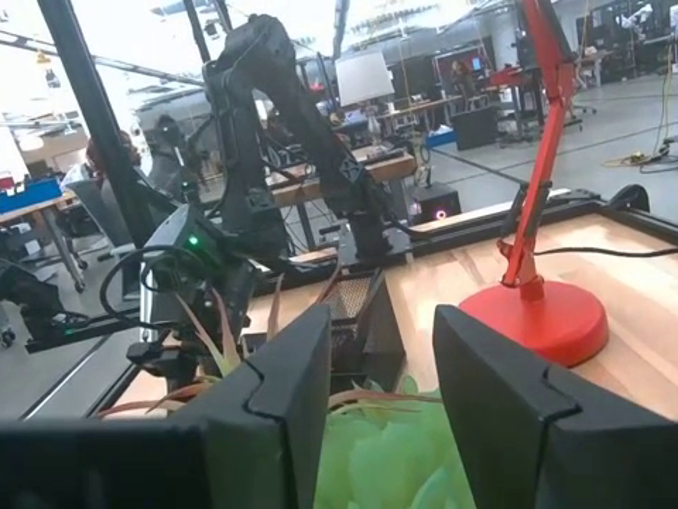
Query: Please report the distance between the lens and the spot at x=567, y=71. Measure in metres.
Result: 0.47 m
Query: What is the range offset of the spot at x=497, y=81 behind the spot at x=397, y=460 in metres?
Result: 4.81 m
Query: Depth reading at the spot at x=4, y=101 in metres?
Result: 4.49 m
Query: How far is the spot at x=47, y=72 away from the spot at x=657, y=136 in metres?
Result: 5.93 m
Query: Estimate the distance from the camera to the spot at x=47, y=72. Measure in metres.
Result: 4.68 m
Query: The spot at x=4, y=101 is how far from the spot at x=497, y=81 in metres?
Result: 5.02 m
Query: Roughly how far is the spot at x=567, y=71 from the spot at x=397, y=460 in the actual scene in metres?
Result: 0.47 m
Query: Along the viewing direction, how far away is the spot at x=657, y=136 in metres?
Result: 4.07 m
